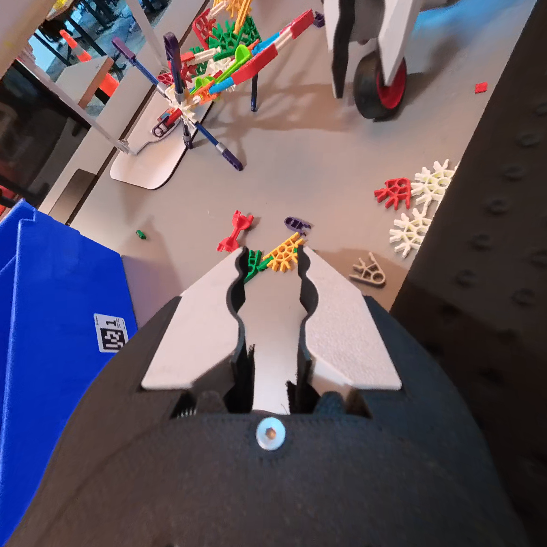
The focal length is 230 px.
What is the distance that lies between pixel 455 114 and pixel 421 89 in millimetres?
41

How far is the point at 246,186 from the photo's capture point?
0.245 meters

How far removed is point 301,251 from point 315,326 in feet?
0.182

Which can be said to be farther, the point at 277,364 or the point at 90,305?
the point at 90,305

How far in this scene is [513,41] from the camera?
17.2 cm

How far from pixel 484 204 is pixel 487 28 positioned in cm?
17.3

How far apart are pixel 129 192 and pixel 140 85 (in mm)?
277

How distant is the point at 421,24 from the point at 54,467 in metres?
0.362

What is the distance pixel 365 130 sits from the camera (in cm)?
20.3

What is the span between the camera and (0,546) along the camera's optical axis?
0.096 m

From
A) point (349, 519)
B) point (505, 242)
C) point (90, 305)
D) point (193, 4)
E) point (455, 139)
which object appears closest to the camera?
point (349, 519)

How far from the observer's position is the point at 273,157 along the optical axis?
0.794 ft

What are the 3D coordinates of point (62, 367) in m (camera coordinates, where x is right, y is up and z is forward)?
(-0.145, -0.064, 0.159)

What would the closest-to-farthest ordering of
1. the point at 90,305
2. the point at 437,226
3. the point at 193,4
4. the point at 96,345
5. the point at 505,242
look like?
the point at 505,242 < the point at 437,226 < the point at 96,345 < the point at 90,305 < the point at 193,4

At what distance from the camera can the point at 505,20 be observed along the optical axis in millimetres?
179

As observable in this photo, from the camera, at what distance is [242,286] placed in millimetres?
105

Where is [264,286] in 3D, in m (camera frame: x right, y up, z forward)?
(-0.008, -0.011, 0.199)

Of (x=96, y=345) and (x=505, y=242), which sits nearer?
(x=505, y=242)

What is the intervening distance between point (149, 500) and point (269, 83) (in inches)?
14.29

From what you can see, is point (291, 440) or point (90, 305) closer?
point (291, 440)

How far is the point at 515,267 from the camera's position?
4.56 inches

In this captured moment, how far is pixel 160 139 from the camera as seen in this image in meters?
0.345

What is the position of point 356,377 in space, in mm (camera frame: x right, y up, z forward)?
(23, -28, 64)
